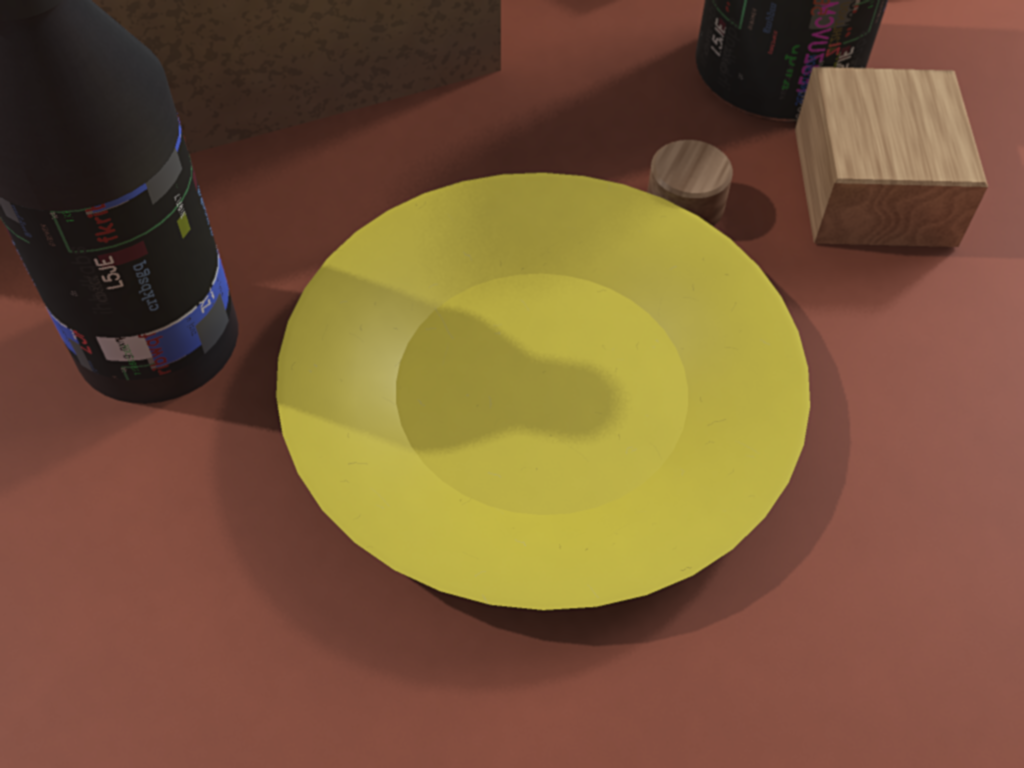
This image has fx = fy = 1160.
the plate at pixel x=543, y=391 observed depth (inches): 16.4
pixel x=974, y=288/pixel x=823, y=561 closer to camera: pixel x=823, y=561
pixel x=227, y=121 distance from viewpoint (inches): 19.0
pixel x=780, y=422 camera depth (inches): 15.5
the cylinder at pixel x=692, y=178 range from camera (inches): 17.8
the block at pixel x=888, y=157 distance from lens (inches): 17.3
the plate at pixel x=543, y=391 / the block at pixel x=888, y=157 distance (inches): 6.3
